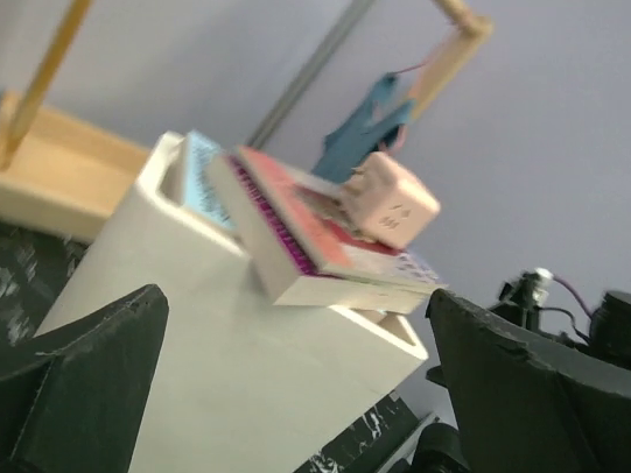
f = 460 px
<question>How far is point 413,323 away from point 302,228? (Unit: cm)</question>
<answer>approx. 70.8 cm</answer>
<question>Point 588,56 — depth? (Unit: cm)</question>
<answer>approx. 79.3 cm</answer>
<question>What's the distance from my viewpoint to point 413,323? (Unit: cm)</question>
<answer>approx. 94.8 cm</answer>
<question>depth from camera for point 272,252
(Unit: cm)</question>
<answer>approx. 29.4 cm</answer>
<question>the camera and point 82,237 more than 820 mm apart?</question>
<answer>nope</answer>
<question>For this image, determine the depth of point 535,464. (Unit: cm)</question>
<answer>approx. 8.6 cm</answer>
